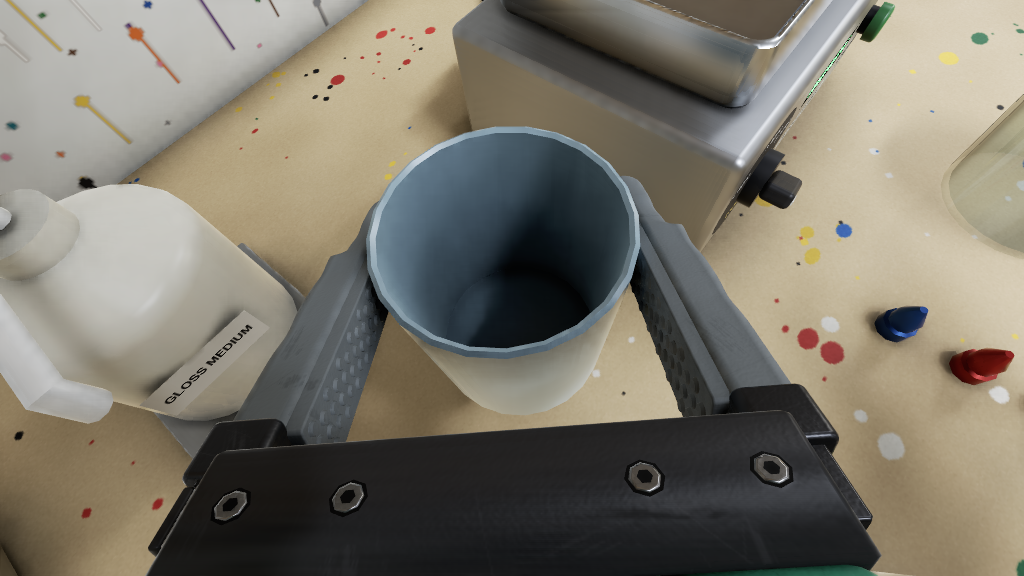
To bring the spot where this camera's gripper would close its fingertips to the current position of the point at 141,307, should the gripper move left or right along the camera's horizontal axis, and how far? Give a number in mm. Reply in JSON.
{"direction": "left", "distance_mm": 141}

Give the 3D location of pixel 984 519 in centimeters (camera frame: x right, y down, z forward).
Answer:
(22.8, 11.2, 22.2)

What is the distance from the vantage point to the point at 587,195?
142 millimetres

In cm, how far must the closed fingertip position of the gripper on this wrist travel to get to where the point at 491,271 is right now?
4.2

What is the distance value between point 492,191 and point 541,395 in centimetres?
7.0

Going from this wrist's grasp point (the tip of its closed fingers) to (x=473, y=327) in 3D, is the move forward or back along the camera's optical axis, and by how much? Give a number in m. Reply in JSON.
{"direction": "forward", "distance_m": 0.027}

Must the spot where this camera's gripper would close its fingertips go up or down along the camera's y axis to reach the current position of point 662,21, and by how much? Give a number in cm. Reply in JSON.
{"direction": "up", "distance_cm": 8.9}

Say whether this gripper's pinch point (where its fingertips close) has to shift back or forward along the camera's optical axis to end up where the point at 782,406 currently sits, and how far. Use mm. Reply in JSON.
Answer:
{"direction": "back", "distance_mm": 93}

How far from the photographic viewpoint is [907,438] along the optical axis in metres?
0.24

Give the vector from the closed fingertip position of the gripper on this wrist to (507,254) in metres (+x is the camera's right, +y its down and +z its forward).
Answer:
(0.000, 0.014, 0.028)

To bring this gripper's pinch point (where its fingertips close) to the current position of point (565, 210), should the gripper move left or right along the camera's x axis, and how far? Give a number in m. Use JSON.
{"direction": "right", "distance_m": 0.021}

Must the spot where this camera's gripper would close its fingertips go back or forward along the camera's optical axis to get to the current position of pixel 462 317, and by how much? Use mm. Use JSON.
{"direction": "forward", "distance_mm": 29}

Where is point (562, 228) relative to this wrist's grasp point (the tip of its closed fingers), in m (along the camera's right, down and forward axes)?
(0.021, 0.007, 0.002)

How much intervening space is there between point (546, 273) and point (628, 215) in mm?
84

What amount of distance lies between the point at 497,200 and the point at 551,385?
0.07 metres

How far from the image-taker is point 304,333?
0.10 metres

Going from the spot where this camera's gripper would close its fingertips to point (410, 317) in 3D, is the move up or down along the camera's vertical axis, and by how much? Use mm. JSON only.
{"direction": "down", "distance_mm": 37}

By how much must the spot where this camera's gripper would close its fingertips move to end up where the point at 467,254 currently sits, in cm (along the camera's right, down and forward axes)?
(-1.5, 1.5, 1.6)

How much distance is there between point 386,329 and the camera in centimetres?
29.0

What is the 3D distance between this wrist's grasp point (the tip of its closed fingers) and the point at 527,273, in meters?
0.04
